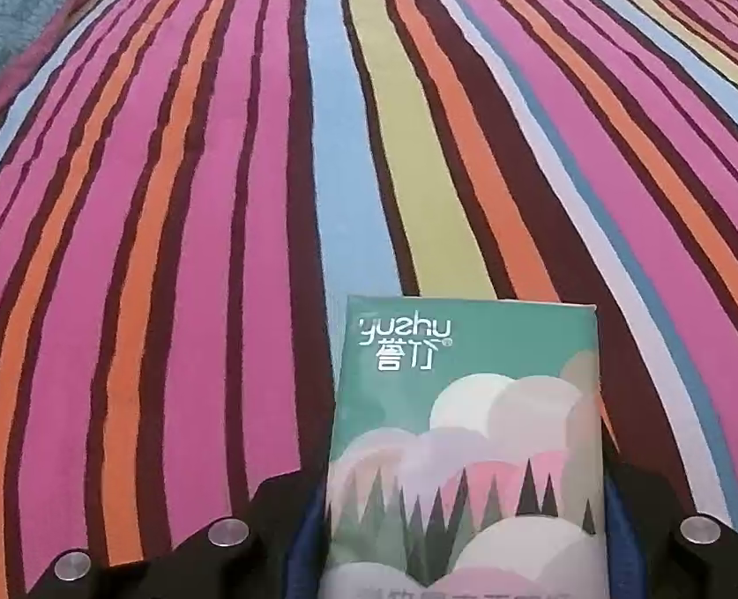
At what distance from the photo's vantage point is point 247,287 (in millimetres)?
227

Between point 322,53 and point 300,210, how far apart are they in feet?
0.55

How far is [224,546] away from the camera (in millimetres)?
74

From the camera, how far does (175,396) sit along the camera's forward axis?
0.20 meters

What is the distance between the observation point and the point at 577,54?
13.51 inches

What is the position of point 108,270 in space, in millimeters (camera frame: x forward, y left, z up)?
(242, 127, 14)

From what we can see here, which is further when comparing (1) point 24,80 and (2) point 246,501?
(1) point 24,80

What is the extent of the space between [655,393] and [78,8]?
67.1cm

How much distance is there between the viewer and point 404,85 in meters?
0.32

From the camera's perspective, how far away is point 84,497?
0.18m

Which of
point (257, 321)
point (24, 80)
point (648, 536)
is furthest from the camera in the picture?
point (24, 80)

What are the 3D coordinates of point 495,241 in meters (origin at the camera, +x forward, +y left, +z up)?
(0.231, -0.055, 0.025)

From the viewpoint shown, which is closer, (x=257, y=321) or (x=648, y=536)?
(x=648, y=536)

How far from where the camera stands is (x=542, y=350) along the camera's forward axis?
9.5 cm

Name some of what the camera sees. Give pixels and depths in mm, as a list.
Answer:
- green tissue pack (468, 478): 83 mm
- striped cover (376, 80): 326 mm

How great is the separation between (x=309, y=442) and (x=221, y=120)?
0.21m

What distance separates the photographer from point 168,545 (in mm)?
166

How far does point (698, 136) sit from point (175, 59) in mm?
378
